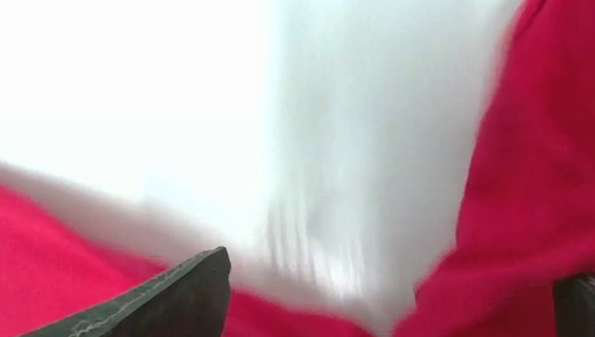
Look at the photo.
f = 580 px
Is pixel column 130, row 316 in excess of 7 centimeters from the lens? Yes
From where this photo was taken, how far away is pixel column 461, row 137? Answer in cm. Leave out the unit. 16.0
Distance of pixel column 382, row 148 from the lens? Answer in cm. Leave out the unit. 16.9
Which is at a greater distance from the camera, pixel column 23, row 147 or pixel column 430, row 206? pixel column 23, row 147
